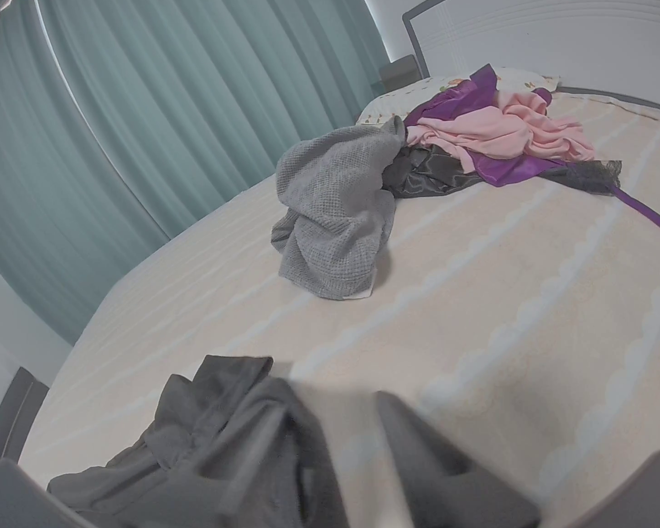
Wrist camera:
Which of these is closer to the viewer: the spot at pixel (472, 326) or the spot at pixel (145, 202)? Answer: The spot at pixel (472, 326).
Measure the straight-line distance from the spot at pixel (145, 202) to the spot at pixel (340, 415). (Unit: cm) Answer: 159.9 cm.
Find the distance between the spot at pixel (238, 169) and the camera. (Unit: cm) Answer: 126.5 cm.
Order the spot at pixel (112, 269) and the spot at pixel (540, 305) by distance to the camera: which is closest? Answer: The spot at pixel (540, 305).
